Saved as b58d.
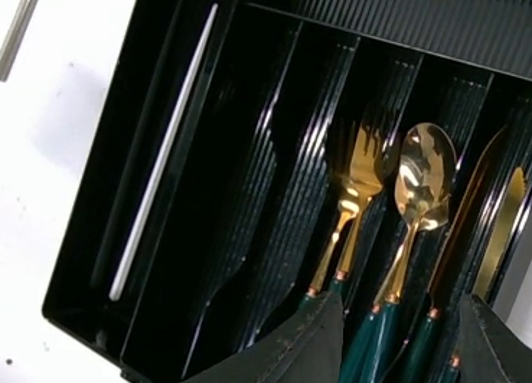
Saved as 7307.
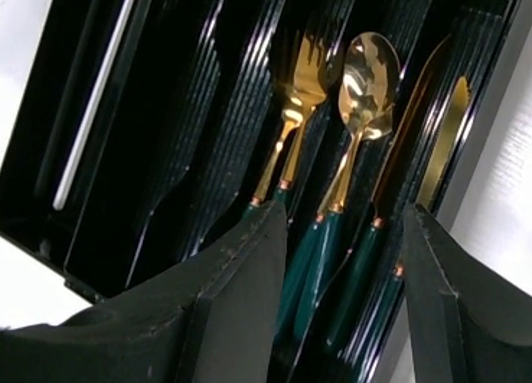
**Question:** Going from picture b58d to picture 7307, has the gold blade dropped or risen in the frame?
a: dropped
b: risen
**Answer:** b

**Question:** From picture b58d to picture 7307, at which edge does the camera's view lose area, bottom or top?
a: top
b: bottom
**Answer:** a

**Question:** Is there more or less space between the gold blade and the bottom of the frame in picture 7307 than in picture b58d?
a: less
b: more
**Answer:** b

